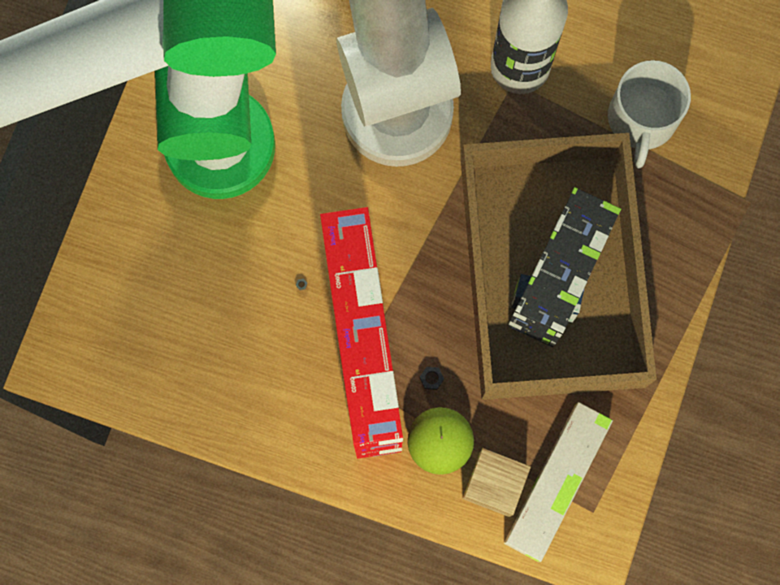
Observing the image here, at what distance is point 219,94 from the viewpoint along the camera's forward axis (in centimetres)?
152.3

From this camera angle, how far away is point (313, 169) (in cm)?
182.2

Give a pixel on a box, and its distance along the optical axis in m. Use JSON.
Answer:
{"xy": [565, 267], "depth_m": 1.684}

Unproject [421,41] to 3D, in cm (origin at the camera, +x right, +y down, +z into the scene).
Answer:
(3.4, -27.4, 159.2)

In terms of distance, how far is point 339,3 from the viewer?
1.865m

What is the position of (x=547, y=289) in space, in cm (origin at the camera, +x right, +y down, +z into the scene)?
(18.1, -0.3, 167.9)

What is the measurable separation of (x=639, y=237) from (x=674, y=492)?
80.2 centimetres

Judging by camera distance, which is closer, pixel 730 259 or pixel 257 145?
pixel 257 145

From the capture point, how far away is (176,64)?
137.6 cm

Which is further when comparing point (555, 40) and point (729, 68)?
point (729, 68)

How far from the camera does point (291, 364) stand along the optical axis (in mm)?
1774

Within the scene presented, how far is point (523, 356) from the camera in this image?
69.74 inches

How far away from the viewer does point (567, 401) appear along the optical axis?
1.764 meters

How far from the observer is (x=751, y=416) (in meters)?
2.427

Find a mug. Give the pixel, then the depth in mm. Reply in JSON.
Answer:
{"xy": [649, 106], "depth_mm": 1833}

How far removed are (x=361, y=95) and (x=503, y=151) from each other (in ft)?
0.730

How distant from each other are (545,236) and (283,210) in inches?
12.86

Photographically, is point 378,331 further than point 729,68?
No

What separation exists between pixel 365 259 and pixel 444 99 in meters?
0.214
